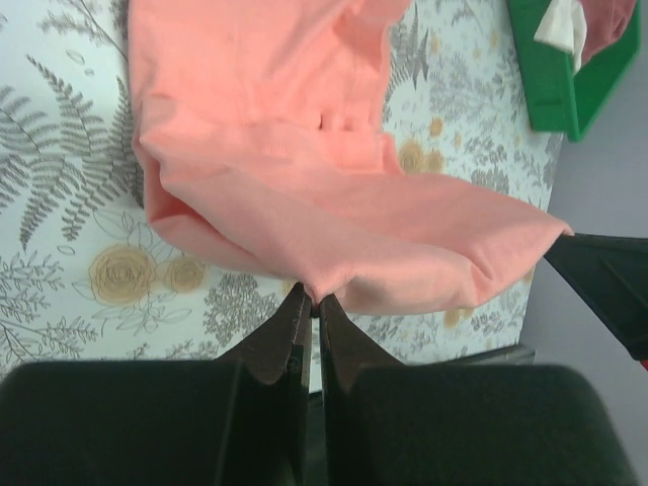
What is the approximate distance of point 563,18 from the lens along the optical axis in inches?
16.67

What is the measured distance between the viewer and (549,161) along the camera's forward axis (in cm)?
61.9

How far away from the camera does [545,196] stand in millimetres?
632

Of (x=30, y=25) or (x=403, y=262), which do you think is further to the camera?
(x=30, y=25)

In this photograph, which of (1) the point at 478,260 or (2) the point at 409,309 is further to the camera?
(1) the point at 478,260

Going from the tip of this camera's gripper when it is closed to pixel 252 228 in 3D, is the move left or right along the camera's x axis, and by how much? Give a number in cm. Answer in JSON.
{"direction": "left", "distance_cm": 2.5}

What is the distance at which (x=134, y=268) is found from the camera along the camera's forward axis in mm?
257

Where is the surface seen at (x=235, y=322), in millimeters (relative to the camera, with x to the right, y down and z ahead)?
(-64, 60, 313)

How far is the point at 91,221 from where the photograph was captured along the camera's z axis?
0.777 ft

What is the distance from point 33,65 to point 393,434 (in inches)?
10.11

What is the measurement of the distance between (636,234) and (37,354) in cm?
74.9

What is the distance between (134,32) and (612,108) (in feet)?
2.307

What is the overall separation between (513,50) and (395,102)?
0.771ft

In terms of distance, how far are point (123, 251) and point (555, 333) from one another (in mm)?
700

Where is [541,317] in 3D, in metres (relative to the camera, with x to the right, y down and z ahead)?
(0.396, 0.124, 0.693)

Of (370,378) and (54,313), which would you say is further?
(54,313)

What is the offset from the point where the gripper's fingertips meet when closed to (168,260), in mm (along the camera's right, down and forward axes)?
(-99, -8, 121)

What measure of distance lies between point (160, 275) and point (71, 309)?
56 millimetres

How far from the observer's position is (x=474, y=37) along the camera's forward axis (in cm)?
44.1

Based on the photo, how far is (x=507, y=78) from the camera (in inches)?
19.64

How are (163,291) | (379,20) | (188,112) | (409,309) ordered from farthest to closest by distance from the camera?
(379,20) > (163,291) > (188,112) > (409,309)

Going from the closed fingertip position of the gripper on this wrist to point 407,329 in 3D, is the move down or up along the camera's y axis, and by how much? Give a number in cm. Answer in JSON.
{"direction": "down", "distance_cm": 7.8}

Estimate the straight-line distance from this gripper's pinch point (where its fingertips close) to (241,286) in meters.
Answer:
0.171

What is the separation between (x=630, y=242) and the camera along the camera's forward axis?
0.774ft

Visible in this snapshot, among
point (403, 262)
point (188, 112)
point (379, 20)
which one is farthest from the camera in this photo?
point (379, 20)

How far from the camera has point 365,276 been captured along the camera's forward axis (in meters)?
0.160

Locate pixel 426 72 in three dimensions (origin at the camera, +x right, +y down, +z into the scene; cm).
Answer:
(11.2, -17.7, 40.0)
